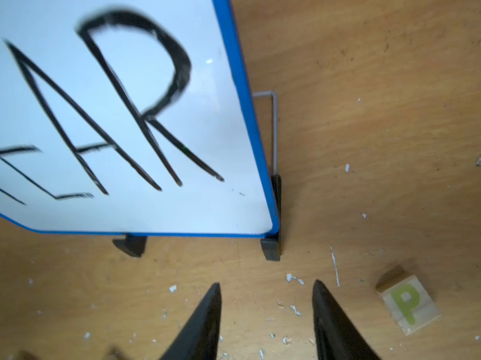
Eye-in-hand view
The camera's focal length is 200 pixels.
[request] From the camera's view, which side of the blue-framed whiteboard reading PEAR should you push, left or right, to slide it away from the block located at (x=406, y=298)?
[reply] right
[request] Which side edge of the image, left or right, would the blue-framed whiteboard reading PEAR reach if pushed sideways along the longest route out?
[reply] right
[request] To slide the block located at (x=406, y=298) to the nearest side edge of the photo, which way should it move, left or right?
[reply] right
[request] Suppose you tipped the photo onto its side so its top edge faced right. Which of the blue-framed whiteboard reading PEAR or the block located at (x=406, y=298) would sit nearer the left edge?
[reply] the block
